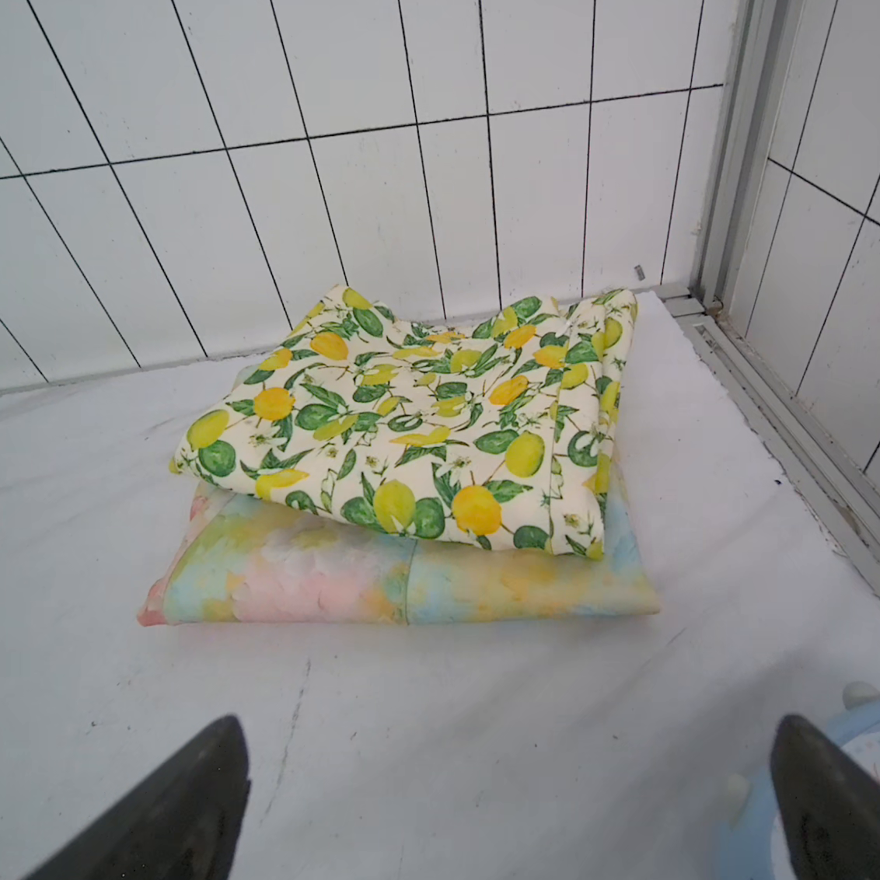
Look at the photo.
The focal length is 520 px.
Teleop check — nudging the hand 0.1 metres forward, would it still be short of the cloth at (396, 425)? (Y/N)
Y
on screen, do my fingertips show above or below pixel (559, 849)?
above
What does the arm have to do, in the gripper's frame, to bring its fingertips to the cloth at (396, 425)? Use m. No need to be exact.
left 0.06 metres, then down 0.03 metres, then forward 0.19 metres
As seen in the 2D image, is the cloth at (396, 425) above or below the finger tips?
above
